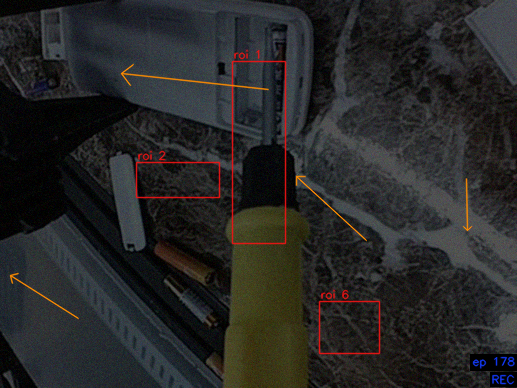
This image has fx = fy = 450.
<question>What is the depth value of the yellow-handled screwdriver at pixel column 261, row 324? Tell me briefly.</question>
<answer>Approximately 0.084 m.</answer>
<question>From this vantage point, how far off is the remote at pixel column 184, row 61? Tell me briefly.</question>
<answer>0.176 m from the camera.</answer>
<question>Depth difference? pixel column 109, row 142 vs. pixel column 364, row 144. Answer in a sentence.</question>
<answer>Pixel column 109, row 142 is 0.111 m farther back.</answer>
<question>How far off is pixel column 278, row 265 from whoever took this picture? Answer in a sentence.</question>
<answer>I'd estimate 0.090 m.</answer>
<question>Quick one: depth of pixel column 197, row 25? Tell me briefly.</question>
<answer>Approximately 0.164 m.</answer>
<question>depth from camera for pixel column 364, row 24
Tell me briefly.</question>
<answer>About 0.153 m from the camera.</answer>
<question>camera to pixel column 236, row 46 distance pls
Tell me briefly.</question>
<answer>0.166 m.</answer>
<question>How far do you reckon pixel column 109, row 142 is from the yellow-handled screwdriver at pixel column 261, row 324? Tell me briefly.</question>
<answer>Just about 0.225 m.</answer>
